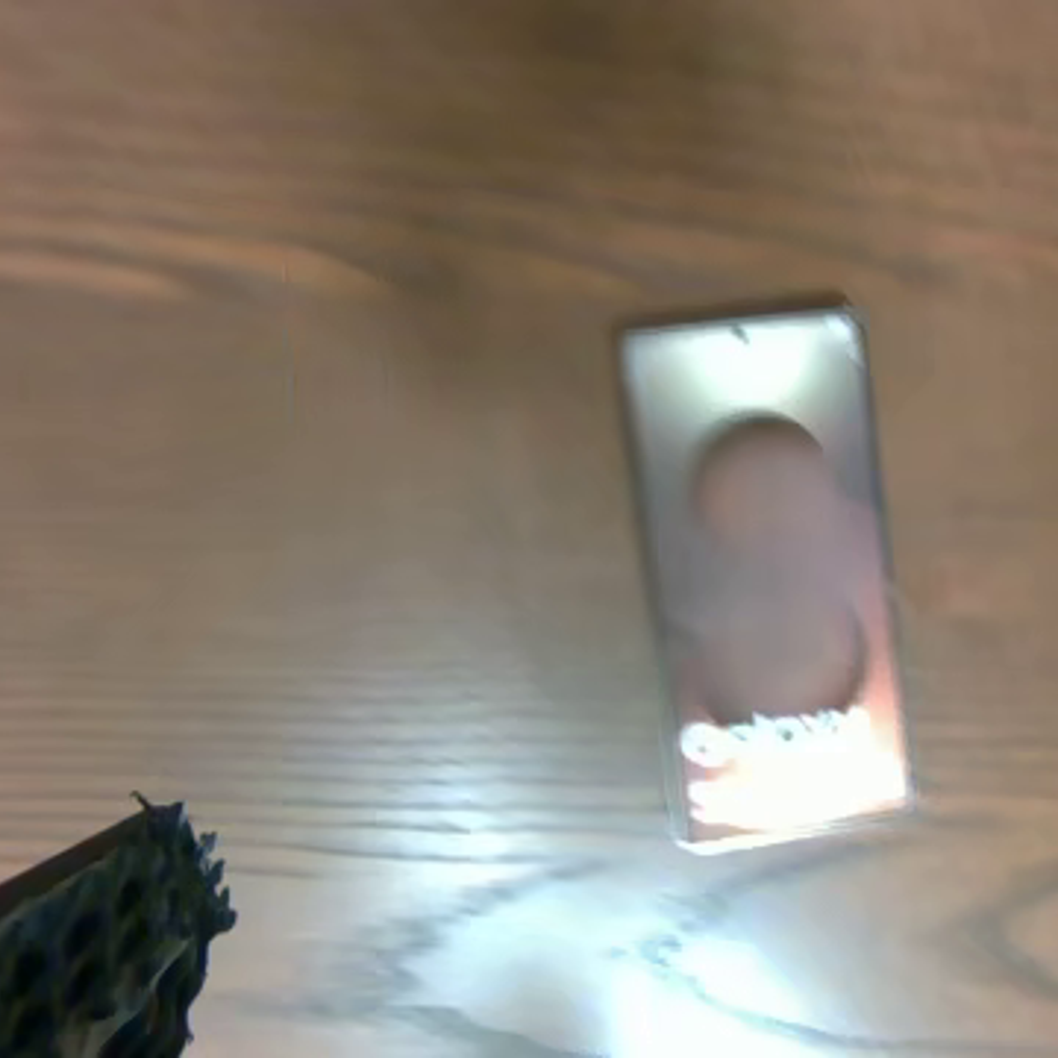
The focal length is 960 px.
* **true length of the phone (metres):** 0.17
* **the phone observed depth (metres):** 0.30
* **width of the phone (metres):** 0.08
